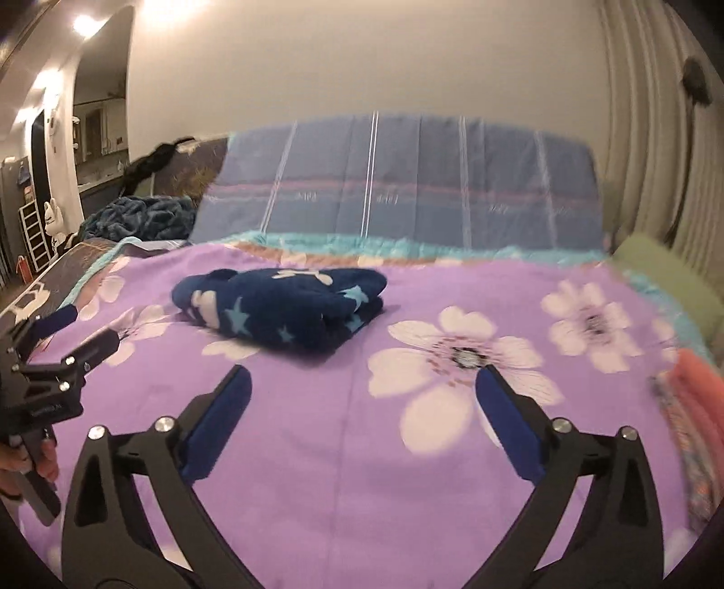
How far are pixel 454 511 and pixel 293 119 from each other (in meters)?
1.242

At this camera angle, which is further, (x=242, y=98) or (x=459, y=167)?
(x=242, y=98)

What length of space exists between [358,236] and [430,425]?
2.074 ft

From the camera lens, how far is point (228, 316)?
369 mm

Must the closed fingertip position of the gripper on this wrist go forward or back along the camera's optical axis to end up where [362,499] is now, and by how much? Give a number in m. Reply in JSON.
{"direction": "forward", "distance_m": 0.053}

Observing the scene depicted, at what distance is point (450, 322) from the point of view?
1.283 ft

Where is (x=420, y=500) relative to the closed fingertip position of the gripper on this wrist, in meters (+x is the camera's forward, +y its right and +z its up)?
(0.046, 0.046, -0.135)

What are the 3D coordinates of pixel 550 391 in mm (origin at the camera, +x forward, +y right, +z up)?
(259, 222, -121)

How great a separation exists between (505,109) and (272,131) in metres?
0.935

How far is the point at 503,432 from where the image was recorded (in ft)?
0.279

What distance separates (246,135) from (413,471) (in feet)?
3.864

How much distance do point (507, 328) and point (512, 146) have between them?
0.766m

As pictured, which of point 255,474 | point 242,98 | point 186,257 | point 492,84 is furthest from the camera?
point 242,98

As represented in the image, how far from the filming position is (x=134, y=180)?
0.989 metres

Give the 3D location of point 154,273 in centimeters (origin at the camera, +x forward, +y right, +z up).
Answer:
(55.2, -51.6, 3.8)

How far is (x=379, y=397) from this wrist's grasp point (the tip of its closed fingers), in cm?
15.8

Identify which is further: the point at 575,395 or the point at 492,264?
the point at 492,264

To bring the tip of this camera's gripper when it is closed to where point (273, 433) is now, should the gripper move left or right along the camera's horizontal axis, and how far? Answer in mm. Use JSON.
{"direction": "left", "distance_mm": 87}

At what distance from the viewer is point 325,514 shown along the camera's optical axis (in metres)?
0.171

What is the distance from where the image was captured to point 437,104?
0.880 metres

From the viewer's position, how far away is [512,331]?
391 millimetres

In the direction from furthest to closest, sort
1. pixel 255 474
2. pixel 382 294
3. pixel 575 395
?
pixel 382 294 > pixel 575 395 > pixel 255 474

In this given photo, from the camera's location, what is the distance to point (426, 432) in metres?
0.228

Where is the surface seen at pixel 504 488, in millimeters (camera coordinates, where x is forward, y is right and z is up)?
(167, 120, -168)

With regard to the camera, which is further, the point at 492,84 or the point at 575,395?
the point at 492,84

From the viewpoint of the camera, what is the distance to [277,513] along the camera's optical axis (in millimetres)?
169

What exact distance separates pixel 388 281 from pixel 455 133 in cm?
63.6
